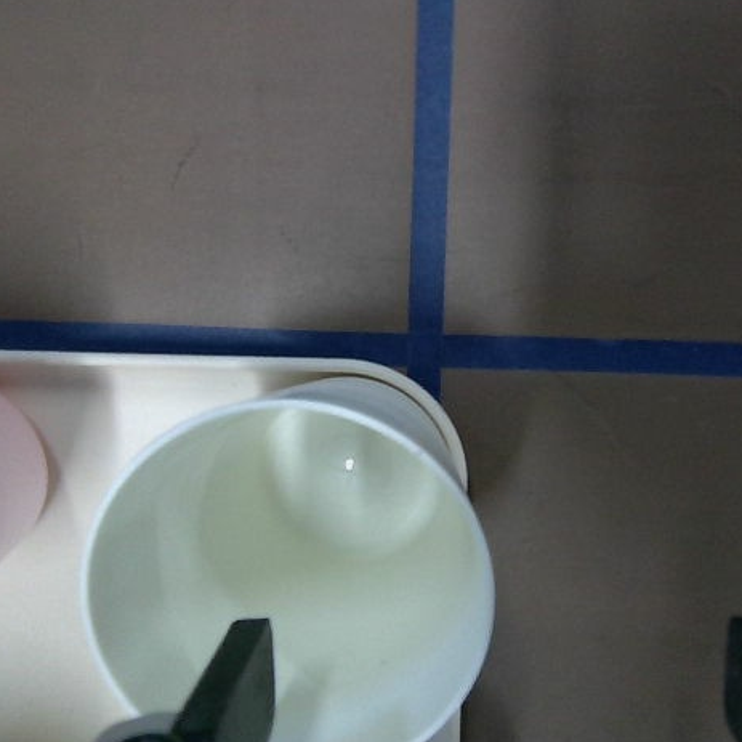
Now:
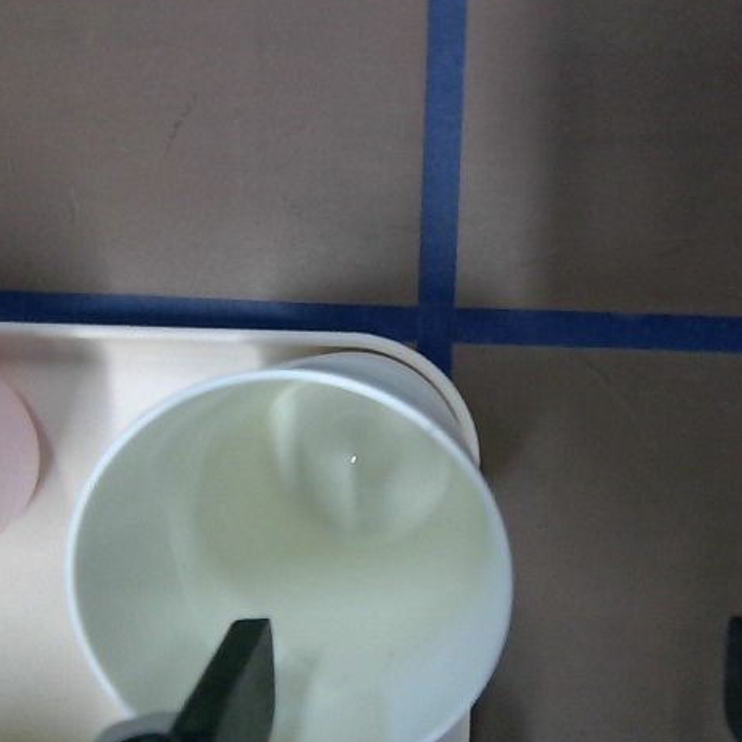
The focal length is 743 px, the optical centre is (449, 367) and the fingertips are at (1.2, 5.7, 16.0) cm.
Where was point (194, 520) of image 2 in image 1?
[199, 538]
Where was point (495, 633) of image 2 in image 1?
[479, 643]
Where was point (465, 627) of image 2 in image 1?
[452, 635]
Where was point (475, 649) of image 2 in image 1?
[461, 658]
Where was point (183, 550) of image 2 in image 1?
[188, 566]
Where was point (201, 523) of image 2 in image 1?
[205, 541]
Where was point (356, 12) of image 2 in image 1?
[349, 60]
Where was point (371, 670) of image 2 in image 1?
[364, 676]
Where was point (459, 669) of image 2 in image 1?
[446, 676]
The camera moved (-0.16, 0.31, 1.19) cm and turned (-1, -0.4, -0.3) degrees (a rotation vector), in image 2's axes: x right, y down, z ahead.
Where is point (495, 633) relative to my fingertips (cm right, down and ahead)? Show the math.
Same point in image 1: (479, 643)
Lens distortion: small
Corrected for the turn = (479, 643) rotated by (1, 0.4, 0.3) degrees = (483, 629)
Parallax in x = 483 − 495 = -12 px
Pixels from centre = 483 − 449 = 34 px
Depth = (focal length × move right − pixels from centre × move ahead) ÷ parallax = (743 × (-0.16) − 34 × 1.19) ÷ (-12) = (-118.88 − 40.46) ÷ (-12) = -159.34 ÷ (-12) = 13.3 cm
Right of the camera = (x − centre x) × depth ÷ focal length = (495 − 449) × 13.3 ÷ 743 = 0.8 cm
Down from the camera = (y − centre y) × depth ÷ focal length = (633 − 367) × 13.3 ÷ 743 = 4.8 cm
Offset = (right, down, depth) − fingertips = (0.8, 4.8, 13.3) − (1.2, 5.7, 16.0) = (-0.4, -0.9, -2.7) cm
Would closing now pinch that exact spot? maybe
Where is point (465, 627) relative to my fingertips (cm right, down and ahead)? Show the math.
Same point in image 1: (452, 635)
Lens distortion: small
Corrected for the turn = (452, 635) rotated by (1, 0.4, 0.3) degrees = (456, 620)
Parallax in x = 456 − 465 = -9 px, too small to triangulate
Estimated depth ≈ 15.6 cm
Right of the camera = (x − centre x) × depth ÷ focal length = (465 − 449) × 15.6 ÷ 743 = 0.3 cm
Down from the camera = (y − centre y) × depth ÷ focal length = (627 − 367) × 15.6 ÷ 743 = 5.5 cm
Offset = (right, down, depth) − fingertips = (0.3, 5.5, 15.6) − (1.2, 5.7, 16.0) = (-0.9, -0.2, -0.4) cm
Would closing now pinch that exact spot? yes
